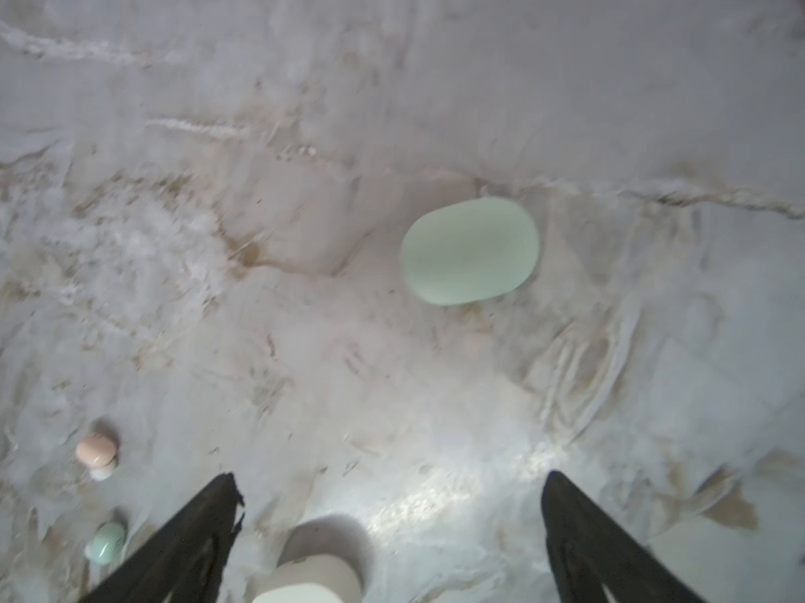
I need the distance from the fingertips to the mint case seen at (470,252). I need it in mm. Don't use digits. ninety-three millimetres
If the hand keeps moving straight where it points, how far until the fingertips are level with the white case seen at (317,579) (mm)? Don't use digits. thirty millimetres
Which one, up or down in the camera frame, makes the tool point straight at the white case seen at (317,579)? down
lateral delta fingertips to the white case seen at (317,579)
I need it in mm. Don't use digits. left thirty-five millimetres
